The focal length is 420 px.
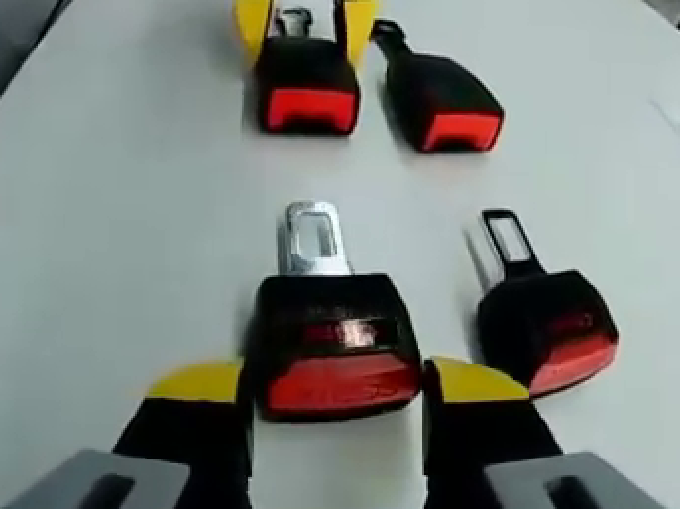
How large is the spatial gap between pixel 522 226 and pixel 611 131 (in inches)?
7.63

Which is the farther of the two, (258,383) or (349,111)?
(349,111)

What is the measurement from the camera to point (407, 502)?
12.5 centimetres

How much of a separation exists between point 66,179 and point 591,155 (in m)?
0.337

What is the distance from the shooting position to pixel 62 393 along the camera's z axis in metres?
0.121

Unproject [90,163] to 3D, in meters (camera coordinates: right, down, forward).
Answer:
(-0.126, -0.042, 0.181)

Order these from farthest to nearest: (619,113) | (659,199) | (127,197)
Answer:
(619,113) > (659,199) > (127,197)

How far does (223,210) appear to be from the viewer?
18.1 centimetres

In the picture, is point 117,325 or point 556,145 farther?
point 556,145

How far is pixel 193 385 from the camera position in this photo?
0.095 meters

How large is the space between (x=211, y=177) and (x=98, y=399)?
11.4 cm

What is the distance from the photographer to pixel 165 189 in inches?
7.15

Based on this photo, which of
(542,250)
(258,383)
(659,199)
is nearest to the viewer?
(258,383)

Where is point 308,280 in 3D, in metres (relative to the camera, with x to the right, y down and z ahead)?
(-0.011, 0.009, 0.141)

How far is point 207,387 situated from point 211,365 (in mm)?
11

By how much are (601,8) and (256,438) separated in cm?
80.7

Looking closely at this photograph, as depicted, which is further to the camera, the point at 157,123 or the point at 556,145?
the point at 556,145

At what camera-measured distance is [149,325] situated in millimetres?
144

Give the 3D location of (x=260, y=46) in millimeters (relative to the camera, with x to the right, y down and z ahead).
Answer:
(-46, -119, 217)

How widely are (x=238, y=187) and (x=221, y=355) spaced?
83 millimetres

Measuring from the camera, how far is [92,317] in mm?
140

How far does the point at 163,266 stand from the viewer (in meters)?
0.160

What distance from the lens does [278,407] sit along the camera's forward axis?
0.120 metres
